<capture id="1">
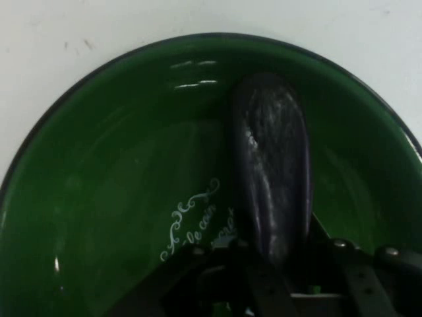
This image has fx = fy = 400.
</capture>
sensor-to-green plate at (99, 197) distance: 22.8 cm
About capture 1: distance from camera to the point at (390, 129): 21.2 cm
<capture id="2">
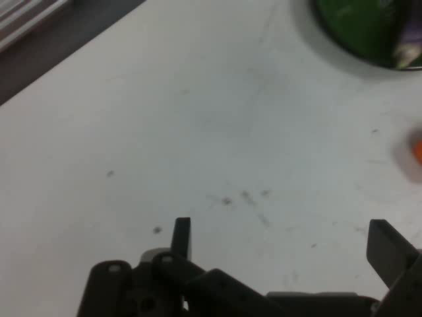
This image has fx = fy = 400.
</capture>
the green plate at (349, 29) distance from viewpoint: 50.7 cm
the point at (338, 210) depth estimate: 45.2 cm
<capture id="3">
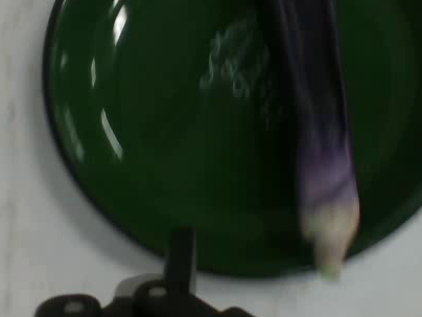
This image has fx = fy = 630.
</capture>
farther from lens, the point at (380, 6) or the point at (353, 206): the point at (380, 6)
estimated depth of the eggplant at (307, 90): 31.4 cm
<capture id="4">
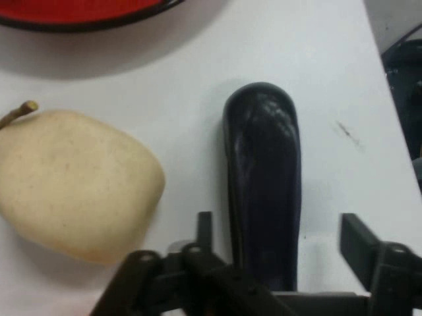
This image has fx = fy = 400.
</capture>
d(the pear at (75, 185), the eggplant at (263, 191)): 9.4 cm
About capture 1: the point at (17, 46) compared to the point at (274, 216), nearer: the point at (274, 216)
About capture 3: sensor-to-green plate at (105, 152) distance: 33.9 cm
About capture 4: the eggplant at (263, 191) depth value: 21.1 cm
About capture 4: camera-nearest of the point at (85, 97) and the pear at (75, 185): the pear at (75, 185)
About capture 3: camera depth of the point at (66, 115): 33.2 cm
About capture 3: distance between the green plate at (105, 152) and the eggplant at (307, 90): 11.2 cm
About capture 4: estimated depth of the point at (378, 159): 23.7 cm
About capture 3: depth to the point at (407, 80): 34.2 cm
